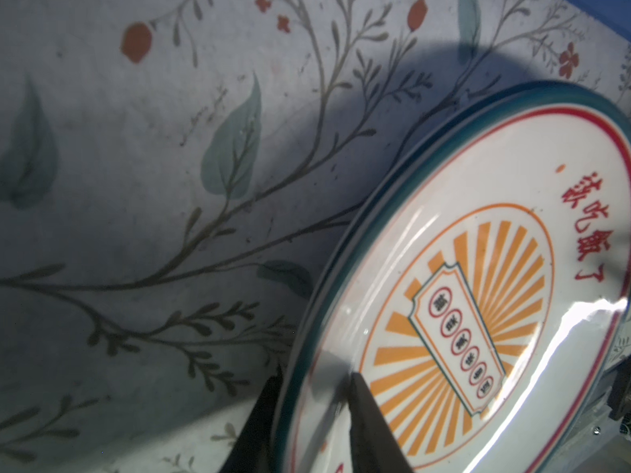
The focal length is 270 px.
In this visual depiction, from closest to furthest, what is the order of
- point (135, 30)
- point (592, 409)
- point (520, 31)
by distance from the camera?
1. point (135, 30)
2. point (520, 31)
3. point (592, 409)

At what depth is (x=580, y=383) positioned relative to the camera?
0.165m

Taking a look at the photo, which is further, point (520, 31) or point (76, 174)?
point (520, 31)

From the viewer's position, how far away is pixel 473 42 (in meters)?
0.100

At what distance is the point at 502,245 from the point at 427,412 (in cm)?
7.8

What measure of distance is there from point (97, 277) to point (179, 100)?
0.049 meters

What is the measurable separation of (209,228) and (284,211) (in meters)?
0.023

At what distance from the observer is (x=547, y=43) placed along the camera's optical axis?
0.380 ft

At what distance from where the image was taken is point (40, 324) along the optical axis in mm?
69

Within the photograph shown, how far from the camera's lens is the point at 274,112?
0.078 metres

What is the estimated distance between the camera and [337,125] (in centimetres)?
8.7

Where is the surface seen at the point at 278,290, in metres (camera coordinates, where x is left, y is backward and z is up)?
(0.013, -0.094, -0.017)

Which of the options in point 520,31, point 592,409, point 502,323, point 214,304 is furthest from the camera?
point 592,409

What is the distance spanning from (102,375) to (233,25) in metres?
0.098

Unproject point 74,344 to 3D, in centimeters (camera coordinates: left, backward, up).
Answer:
(6.6, -7.3, -2.7)

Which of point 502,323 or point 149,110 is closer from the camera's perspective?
point 149,110

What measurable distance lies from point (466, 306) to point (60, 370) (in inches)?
5.68

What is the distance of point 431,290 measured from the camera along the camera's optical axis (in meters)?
0.107

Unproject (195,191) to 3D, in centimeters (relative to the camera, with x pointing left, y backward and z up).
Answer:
(3.4, -7.5, 1.2)

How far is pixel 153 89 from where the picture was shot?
66 mm

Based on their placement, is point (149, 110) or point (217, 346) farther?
point (217, 346)

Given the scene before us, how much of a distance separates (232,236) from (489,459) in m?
0.190

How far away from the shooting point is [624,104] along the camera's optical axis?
0.153m
